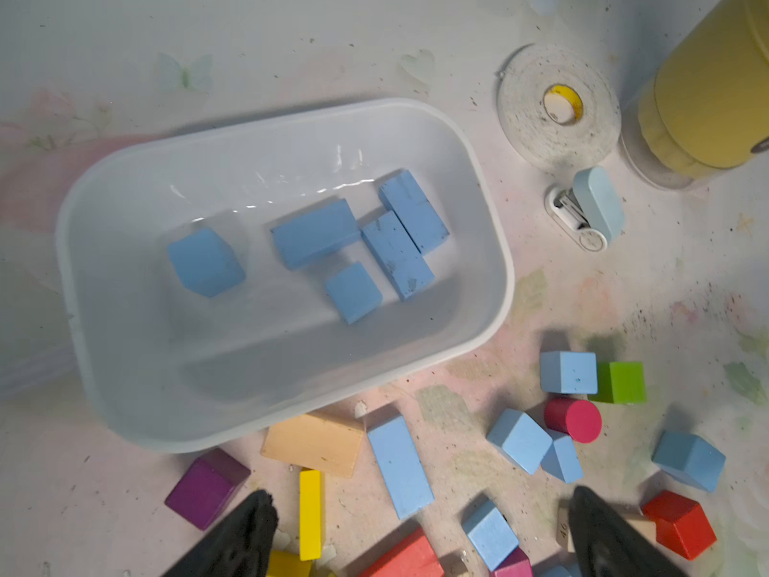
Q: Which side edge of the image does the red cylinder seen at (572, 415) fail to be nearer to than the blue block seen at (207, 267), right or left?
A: left
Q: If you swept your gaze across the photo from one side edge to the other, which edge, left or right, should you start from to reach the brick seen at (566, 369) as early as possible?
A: right
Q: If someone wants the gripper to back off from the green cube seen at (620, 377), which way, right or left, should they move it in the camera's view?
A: left
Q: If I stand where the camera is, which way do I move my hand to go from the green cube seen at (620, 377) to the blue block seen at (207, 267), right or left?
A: left
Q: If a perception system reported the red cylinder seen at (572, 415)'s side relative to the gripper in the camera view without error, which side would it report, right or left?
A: right
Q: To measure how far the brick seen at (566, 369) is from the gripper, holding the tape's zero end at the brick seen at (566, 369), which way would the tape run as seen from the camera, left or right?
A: left
